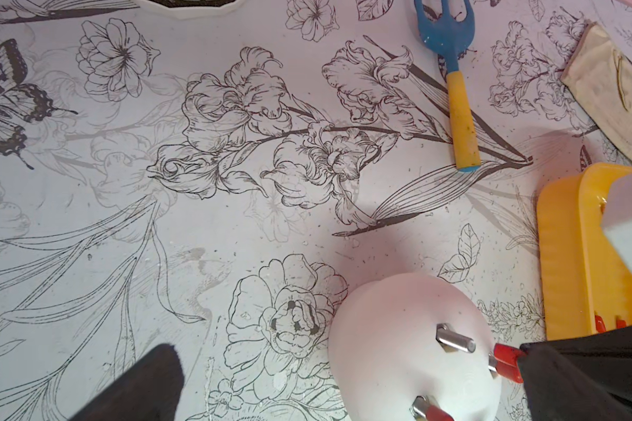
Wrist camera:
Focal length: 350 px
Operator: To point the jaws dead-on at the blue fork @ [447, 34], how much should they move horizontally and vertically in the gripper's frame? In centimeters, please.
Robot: right by 10.2; up by 3.3
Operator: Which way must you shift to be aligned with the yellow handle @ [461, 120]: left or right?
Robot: right
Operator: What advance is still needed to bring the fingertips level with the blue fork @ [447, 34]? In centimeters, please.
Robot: 34.9
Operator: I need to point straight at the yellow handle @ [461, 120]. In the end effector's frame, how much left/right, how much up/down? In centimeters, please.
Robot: right by 11.4; down by 4.2
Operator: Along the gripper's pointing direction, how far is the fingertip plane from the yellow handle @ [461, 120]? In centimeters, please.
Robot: 29.5
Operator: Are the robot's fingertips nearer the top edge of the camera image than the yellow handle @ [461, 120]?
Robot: no
